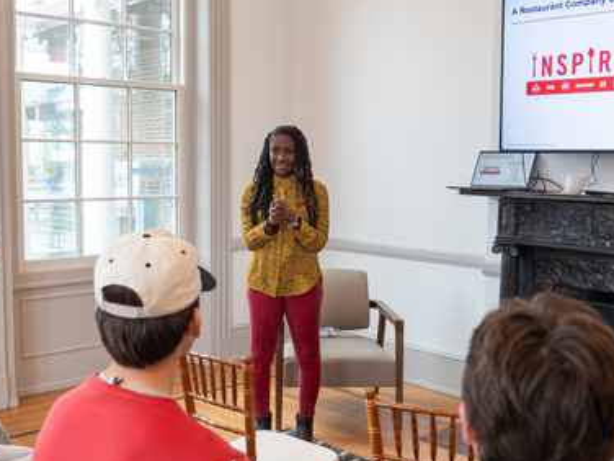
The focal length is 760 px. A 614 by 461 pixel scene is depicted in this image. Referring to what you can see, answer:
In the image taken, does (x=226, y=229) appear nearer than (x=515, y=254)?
No

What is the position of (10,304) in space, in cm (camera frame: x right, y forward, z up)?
(-166, 413, -42)

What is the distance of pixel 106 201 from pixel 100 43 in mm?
972

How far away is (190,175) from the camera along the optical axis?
16.6ft

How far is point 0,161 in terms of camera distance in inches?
159

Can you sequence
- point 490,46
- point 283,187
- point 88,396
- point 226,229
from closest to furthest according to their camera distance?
point 88,396 < point 283,187 < point 490,46 < point 226,229

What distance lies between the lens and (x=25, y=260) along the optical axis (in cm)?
435

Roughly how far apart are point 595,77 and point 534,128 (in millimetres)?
377

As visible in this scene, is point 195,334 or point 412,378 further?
point 412,378

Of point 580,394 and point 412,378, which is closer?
point 580,394

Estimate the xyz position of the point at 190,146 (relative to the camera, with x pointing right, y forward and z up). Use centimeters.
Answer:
(-79, 505, 56)

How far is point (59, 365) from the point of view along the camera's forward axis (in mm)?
4517

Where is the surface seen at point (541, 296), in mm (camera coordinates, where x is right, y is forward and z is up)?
(293, 970, -83)

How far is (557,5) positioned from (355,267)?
2121mm

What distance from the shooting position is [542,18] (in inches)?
150

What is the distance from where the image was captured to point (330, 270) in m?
4.29

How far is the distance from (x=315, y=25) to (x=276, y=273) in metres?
2.43

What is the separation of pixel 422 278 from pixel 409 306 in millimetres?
214

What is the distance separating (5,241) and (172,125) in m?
1.41

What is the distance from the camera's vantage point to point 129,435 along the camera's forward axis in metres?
1.13

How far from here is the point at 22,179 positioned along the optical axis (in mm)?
4278

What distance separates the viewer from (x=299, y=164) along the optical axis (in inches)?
141

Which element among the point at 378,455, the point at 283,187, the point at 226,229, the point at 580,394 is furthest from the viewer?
the point at 226,229
